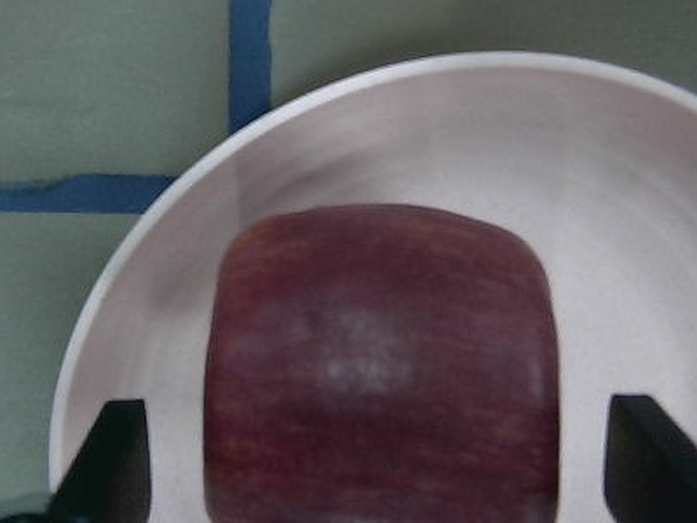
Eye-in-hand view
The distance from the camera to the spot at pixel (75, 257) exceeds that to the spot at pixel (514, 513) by 2.5 inches.
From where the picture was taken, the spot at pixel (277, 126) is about 6.5 inches away.
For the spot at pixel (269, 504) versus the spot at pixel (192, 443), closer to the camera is the spot at pixel (269, 504).
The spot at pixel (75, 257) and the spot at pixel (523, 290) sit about 4.4 inches from each other.
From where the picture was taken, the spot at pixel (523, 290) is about 5.6 inches away.
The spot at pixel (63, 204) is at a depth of 7.7 inches.
